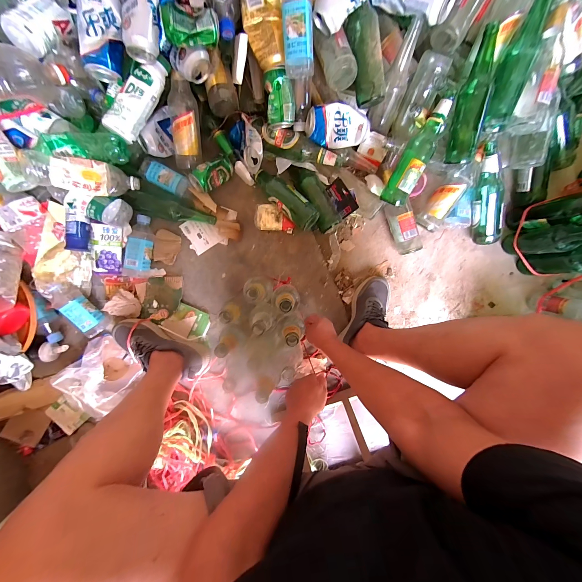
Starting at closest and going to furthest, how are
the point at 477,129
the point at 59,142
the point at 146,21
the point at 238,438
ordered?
the point at 146,21 → the point at 59,142 → the point at 477,129 → the point at 238,438

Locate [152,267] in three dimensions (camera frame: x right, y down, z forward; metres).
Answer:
(-0.398, -0.069, 0.728)

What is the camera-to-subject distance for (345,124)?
0.631 meters

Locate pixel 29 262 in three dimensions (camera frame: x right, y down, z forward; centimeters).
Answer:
(-67.2, -7.3, 65.1)

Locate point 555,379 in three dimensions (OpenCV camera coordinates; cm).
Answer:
(28.4, 9.5, 27.2)

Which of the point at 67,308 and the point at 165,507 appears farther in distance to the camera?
the point at 67,308

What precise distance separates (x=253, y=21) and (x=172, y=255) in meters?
0.569

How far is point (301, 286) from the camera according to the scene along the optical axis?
756 mm

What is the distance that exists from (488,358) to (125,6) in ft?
2.876

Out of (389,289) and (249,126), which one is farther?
(389,289)

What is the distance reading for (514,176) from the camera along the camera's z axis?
0.738m

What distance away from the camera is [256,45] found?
21.38 inches

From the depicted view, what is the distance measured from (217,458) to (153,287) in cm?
53.4

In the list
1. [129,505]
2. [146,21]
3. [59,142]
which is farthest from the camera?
[59,142]

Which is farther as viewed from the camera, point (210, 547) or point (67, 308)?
point (67, 308)

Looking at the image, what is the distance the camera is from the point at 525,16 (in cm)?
52.4

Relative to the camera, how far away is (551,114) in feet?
2.008

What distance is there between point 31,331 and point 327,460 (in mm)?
900

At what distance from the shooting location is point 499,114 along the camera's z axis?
590 mm

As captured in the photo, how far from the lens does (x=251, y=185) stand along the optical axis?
0.720m

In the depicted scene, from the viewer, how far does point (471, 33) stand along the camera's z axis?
0.589 meters

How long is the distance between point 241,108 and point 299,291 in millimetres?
504

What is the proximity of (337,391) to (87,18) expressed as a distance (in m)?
1.009
